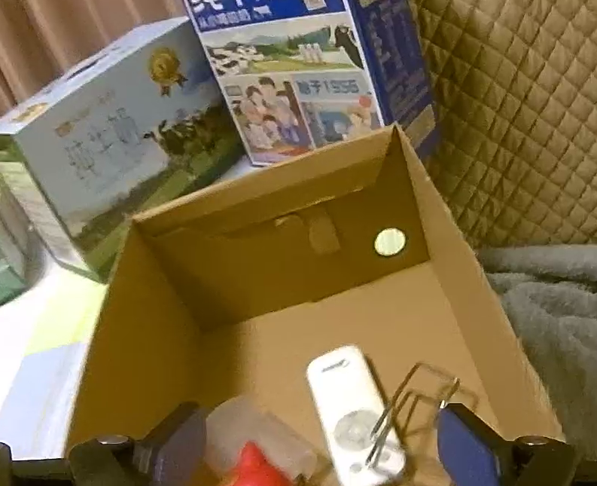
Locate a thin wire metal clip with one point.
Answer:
(418, 410)

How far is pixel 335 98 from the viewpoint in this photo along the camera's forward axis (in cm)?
54.7

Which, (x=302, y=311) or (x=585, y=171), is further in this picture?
(x=585, y=171)

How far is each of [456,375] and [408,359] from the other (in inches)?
1.54

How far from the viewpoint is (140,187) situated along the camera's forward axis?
62.3 cm

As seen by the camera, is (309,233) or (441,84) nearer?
(309,233)

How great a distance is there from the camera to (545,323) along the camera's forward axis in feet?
1.998

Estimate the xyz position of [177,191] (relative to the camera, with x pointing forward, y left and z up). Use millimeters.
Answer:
(664, 145, 63)

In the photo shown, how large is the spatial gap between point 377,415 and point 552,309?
0.397 m

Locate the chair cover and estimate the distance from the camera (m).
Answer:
(557, 74), 0.604 m

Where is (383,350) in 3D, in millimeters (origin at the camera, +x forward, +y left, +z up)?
(401, -61, -78)

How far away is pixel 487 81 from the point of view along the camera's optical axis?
604mm

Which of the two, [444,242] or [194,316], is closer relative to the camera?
[444,242]

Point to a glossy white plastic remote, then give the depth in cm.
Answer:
[351, 421], 34.2 cm

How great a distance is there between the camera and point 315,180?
1.321ft

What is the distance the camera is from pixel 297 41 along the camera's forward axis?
1.730 feet

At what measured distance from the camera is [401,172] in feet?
1.339

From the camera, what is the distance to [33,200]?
0.572m

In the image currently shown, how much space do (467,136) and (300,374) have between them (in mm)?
377

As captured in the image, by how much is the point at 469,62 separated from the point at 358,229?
0.295 metres

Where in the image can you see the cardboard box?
(293, 285)
